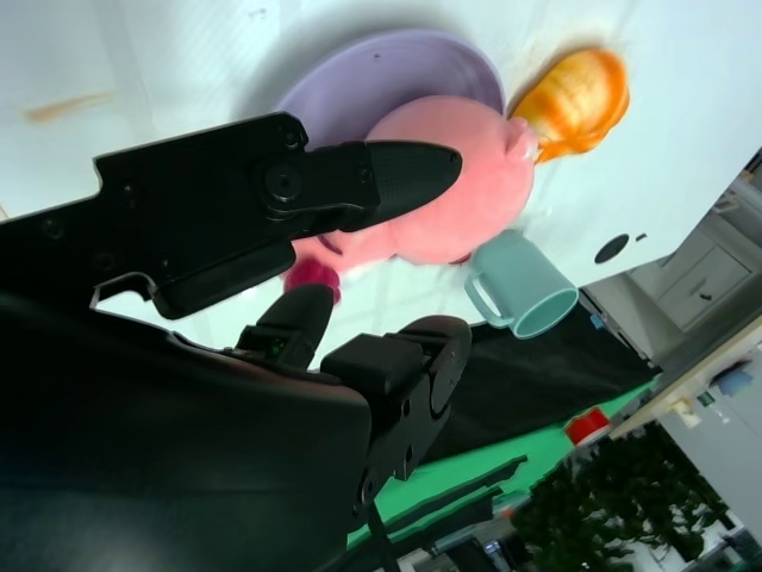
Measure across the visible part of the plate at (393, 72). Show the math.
Real span ≈ 13.9 cm
Edge pixels: (277, 103), (491, 63)
Span in pixels = √((491 − 277)² + (103 − 63)²) = 218 px
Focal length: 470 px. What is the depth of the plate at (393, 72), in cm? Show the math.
Depth = focal length × real span / span in pixels = 470 × 13.9 / 218 = 30.0 cm
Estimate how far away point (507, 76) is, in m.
0.346
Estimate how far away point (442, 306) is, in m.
0.575
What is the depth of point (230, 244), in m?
0.084
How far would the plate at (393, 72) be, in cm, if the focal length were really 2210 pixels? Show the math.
Depth = focal length × real span / span in pixels = 2210 × 13.9 / 218 = 140.9 cm
